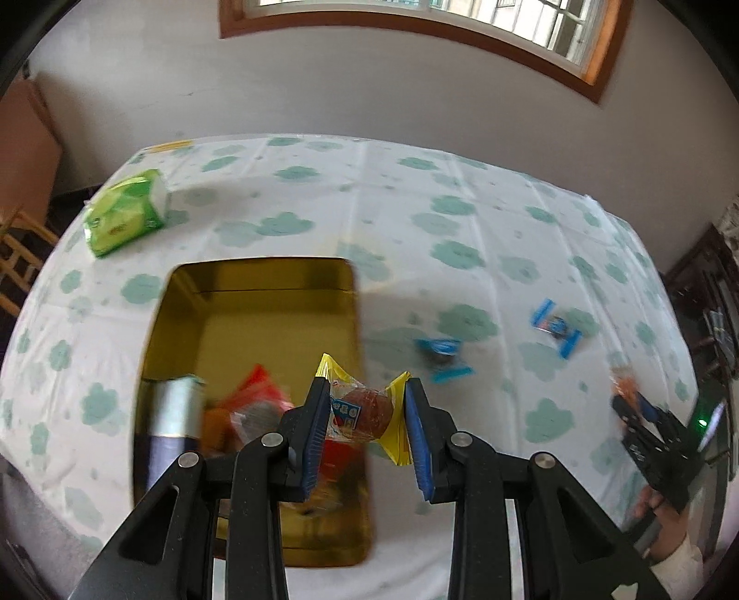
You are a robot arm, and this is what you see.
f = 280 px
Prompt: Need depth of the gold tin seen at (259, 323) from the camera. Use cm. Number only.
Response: 25.6

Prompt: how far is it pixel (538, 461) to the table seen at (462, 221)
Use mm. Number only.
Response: 351

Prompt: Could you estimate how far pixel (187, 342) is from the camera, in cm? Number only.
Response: 23.7

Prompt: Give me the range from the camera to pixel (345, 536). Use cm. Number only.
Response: 17.1

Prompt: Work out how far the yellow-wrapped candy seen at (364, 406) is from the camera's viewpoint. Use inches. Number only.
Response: 4.4

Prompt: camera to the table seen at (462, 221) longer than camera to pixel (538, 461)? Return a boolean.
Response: true

